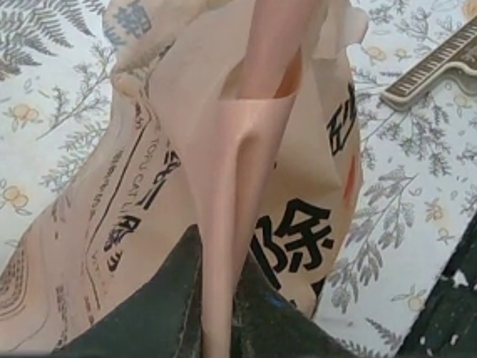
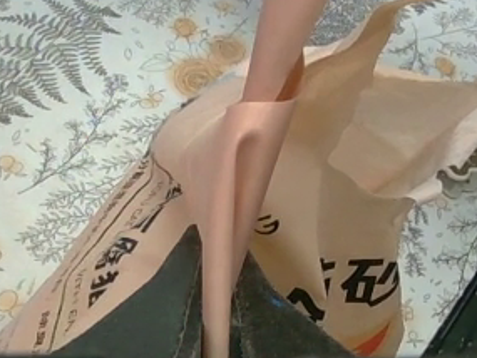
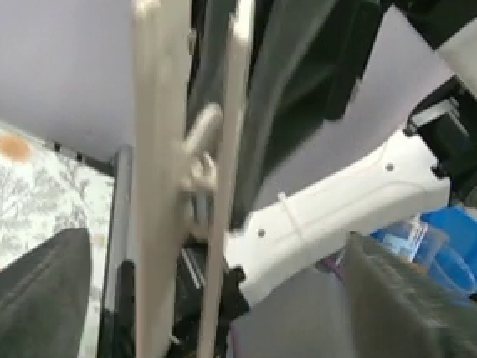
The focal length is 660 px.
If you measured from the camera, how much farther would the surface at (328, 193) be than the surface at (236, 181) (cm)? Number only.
35.4
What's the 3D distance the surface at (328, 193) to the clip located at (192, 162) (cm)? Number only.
37.4
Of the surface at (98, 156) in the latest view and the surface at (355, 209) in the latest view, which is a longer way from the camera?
surface at (98, 156) in the latest view
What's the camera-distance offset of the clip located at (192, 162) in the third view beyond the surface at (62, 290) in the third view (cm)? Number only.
4.8
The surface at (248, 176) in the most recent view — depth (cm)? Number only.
18.7
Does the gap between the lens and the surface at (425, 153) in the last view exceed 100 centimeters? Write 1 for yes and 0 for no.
0
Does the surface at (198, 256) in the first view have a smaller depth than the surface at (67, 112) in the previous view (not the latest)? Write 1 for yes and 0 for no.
1
